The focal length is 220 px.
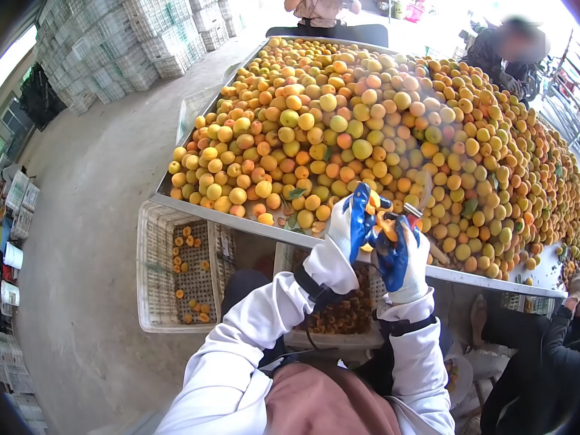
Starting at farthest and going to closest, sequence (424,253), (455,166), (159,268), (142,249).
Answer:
(159,268) → (142,249) → (455,166) → (424,253)

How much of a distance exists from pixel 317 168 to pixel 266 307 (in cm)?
35.9

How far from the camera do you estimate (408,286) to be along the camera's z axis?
287mm

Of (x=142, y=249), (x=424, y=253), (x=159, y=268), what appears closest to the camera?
(x=424, y=253)

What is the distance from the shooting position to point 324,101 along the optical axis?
1.634ft

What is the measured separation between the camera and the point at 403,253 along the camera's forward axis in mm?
289

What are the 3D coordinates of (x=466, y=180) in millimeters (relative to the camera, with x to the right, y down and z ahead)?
(439, -91, 418)

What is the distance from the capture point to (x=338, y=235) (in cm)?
32.4

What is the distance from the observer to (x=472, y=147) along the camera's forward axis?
37.7 cm

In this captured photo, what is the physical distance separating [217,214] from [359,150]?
379mm

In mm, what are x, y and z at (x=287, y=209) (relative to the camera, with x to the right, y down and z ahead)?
(-6, -21, 564)

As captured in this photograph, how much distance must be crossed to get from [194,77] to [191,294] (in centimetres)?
174.0

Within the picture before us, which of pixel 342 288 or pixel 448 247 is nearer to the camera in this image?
pixel 342 288

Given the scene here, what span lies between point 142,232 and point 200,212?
0.43m

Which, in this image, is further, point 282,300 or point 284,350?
point 284,350

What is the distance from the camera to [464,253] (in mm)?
428

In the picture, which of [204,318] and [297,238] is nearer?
[297,238]

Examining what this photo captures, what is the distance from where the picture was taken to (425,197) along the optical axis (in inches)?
11.74

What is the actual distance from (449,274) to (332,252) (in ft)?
1.06

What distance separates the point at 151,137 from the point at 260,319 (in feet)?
4.88

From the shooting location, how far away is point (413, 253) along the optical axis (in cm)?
28.6

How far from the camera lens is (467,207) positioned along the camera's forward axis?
443mm

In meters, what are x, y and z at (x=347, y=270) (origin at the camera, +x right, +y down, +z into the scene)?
(0.086, 0.080, 0.321)
